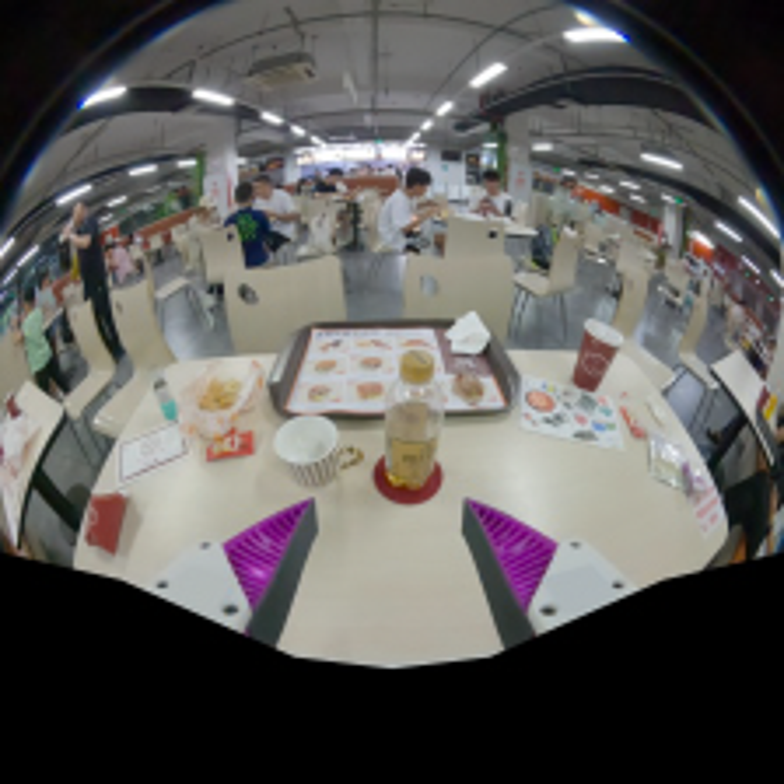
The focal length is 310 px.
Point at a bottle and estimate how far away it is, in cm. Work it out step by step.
Position in the image: (414, 404)
Edges: (386, 420), (442, 420)
Size in pixels = 442 − 386 = 56 px
Real size ≈ 5.4 cm
Depth = focal length × real size / size in pixels = 310 × 5.4 / 56 = 29.9 cm
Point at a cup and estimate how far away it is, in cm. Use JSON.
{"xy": [309, 446], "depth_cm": 39.8}
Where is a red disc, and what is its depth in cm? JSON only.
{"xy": [397, 495], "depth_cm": 36.5}
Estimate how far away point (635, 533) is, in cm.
28.7
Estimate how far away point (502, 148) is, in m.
4.723
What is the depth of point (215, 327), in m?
2.446
